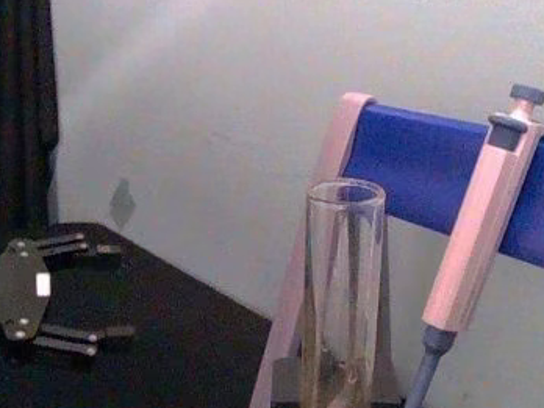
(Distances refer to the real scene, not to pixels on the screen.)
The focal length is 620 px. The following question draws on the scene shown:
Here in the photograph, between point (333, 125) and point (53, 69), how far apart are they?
0.698 meters

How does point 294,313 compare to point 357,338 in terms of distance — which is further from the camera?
point 294,313

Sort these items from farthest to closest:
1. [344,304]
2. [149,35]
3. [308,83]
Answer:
[149,35] → [308,83] → [344,304]

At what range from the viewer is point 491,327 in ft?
1.590

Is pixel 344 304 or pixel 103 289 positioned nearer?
pixel 344 304

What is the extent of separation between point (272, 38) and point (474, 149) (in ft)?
1.075

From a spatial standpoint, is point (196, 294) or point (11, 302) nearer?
point (11, 302)

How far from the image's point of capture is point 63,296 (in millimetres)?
699

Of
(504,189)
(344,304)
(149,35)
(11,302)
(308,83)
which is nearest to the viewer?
(344,304)

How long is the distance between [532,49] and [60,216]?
831 mm

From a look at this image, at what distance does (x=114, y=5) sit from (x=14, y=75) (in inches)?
9.24

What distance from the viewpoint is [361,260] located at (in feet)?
0.416

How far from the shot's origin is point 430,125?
377 mm

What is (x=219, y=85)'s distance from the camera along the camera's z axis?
2.291 ft

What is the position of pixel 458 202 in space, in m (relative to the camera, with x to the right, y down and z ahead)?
(0.109, -0.001, 0.354)

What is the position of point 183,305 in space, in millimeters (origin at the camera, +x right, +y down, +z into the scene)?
(-97, 113, 697)

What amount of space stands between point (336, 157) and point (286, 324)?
12.1cm

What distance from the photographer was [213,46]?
0.697m

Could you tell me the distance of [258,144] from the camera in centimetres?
66.6

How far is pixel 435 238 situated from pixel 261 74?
0.848 ft

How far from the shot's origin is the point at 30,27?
95.7cm

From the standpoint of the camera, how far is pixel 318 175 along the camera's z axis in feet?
1.400

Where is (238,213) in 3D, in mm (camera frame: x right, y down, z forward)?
(-37, 10, 708)
